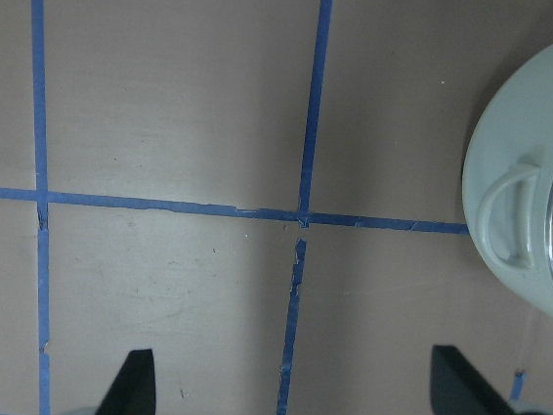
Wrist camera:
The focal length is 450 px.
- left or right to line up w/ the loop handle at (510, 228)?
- Pretty sure it's right.
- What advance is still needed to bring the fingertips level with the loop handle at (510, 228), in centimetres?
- 15.4 centimetres or so.
